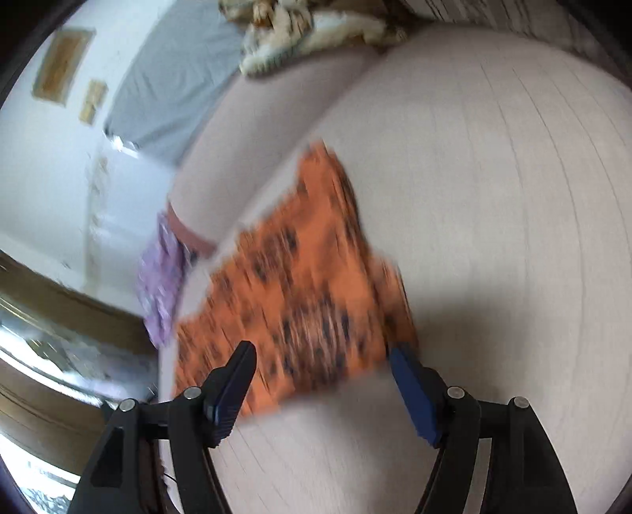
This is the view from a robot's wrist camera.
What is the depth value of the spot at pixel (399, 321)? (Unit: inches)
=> 6.0
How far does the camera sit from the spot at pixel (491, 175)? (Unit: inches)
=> 5.0
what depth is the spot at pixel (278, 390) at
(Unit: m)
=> 0.202
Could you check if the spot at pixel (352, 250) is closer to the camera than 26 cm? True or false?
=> true
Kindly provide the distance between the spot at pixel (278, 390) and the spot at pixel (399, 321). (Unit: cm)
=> 12.6
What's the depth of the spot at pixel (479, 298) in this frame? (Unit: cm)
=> 11.7
